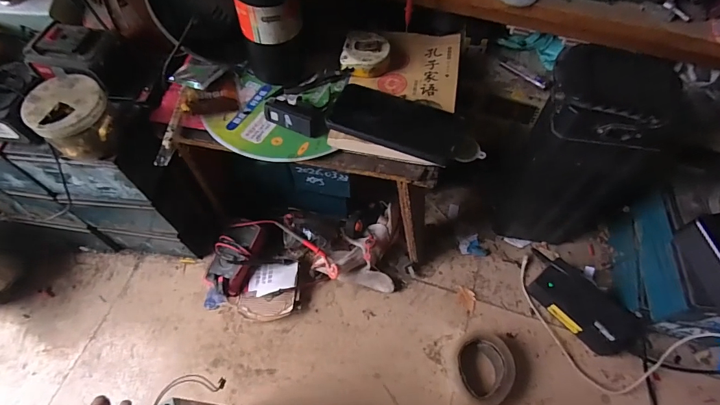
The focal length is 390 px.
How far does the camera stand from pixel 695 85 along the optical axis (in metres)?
0.542

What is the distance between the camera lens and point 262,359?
2.149 ft

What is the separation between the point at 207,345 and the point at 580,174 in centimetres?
63.4

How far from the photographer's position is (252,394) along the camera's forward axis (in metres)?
0.622

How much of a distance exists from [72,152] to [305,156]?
11.26 inches

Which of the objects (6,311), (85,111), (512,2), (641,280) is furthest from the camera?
(6,311)

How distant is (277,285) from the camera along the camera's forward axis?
0.675 m

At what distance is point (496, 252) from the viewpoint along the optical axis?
0.743m

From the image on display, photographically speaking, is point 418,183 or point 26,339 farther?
point 26,339

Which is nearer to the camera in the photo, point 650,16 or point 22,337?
point 650,16

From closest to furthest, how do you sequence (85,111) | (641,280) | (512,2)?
(85,111)
(512,2)
(641,280)

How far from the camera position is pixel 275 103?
1.671 feet

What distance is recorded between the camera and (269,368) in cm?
64.9

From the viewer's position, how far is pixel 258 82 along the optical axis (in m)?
0.568

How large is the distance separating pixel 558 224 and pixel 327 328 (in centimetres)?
43.3

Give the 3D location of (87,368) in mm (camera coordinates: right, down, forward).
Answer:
(-448, 273, 648)

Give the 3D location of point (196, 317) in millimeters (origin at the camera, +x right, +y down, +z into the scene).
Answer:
(-284, 200, 687)

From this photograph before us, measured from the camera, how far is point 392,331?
675mm

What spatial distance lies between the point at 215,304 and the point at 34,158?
13.54 inches

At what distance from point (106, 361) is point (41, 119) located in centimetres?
41.9

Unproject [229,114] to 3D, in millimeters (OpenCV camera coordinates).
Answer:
(-176, -119, 533)

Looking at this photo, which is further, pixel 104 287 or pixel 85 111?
pixel 104 287

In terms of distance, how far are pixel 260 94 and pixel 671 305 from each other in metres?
0.645
